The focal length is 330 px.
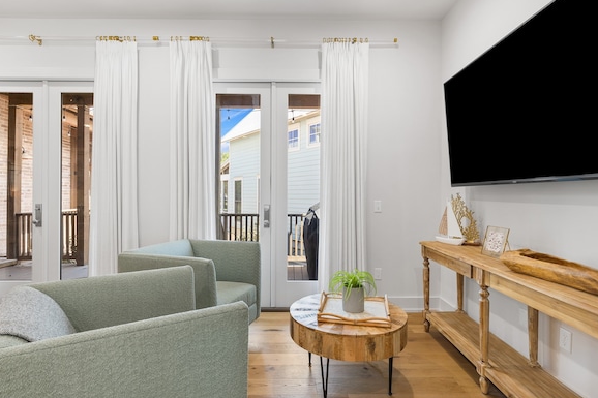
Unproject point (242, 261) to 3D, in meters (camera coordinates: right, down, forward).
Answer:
(-0.48, 0.53, 2.79)

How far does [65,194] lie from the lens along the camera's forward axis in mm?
3371

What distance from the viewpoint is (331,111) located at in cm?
327

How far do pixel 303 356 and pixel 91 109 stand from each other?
10.5 feet

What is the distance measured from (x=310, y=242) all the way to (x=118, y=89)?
248 cm

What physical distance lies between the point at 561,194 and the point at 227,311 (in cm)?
197

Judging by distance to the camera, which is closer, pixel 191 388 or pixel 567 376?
pixel 191 388

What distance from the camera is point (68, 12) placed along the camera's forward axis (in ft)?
10.6

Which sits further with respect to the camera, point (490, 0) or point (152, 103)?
point (152, 103)

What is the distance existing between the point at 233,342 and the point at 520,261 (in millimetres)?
1535

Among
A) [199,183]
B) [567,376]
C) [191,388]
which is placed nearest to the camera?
[191,388]

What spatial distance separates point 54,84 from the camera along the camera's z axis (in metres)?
3.34

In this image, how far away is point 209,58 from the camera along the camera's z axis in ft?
10.7

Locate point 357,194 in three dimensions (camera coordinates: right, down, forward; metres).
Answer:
(0.58, -0.04, 3.27)

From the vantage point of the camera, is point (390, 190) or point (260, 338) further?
point (390, 190)

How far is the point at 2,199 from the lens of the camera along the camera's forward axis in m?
3.36

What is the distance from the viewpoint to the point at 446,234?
2877 millimetres

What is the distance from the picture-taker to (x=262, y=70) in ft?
11.0

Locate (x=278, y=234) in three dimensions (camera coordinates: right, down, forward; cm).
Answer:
(-21, 37, 343)

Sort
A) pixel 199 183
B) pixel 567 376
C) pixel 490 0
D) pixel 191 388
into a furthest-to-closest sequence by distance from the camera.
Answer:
1. pixel 199 183
2. pixel 490 0
3. pixel 567 376
4. pixel 191 388

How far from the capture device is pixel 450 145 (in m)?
2.84

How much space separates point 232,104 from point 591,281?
310 cm

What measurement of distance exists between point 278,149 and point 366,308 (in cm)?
189
